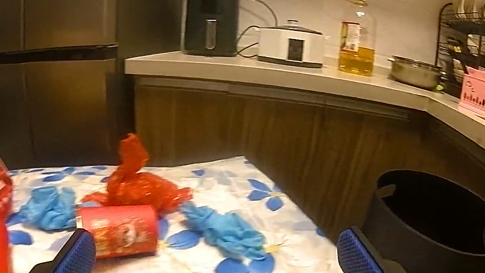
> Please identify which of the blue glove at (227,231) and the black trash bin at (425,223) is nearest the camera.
The blue glove.
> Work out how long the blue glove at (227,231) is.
~116 mm.
